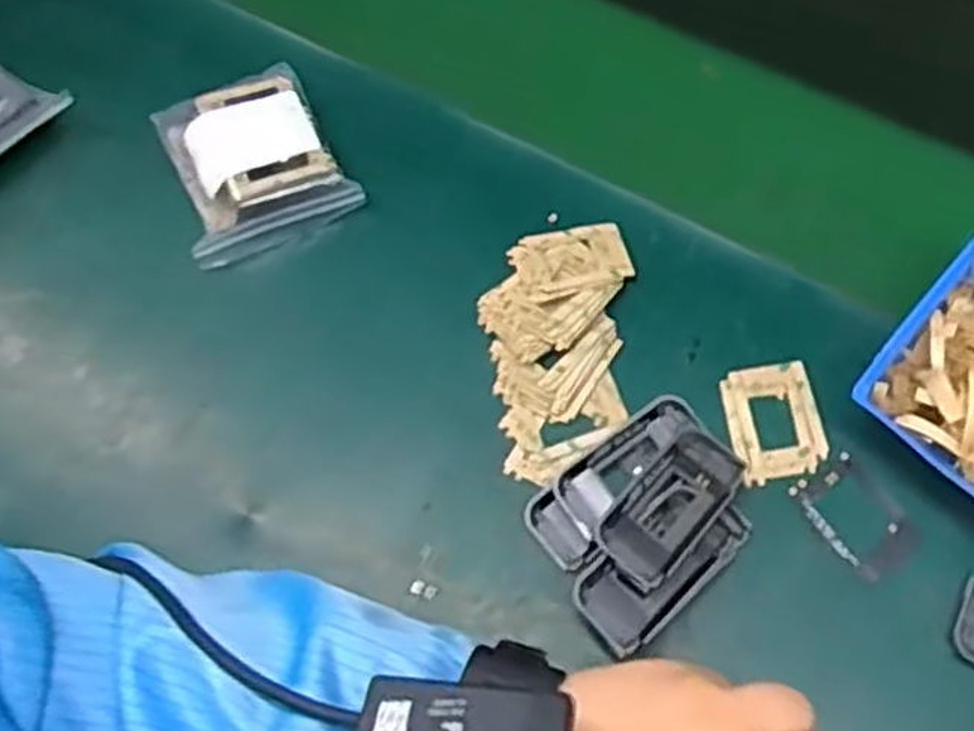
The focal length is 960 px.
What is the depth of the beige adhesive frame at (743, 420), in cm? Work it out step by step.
Opposite edges: (759, 366), (788, 479)
True span ≈ 5.9 cm
Apparent span = √((788 - 759)² + (479 - 366)²) = 117 px
Depth = focal length × true span / apparent span = 960 × 5.9 / 117 = 48.4 cm
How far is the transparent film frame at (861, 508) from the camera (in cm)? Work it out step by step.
Opposite edges: (815, 471), (900, 568)
True span ≈ 6.2 cm
Apparent span = √((900 - 815)² + (568 - 471)²) = 129 px
Depth = focal length × true span / apparent span = 960 × 6.2 / 129 = 46.1 cm
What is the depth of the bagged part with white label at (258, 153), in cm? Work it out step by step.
Opposite edges: (191, 253), (359, 183)
True span ≈ 10.2 cm
Apparent span = √((359 - 191)² + (253 - 183)²) = 182 px
Depth = focal length × true span / apparent span = 960 × 10.2 / 182 = 53.8 cm
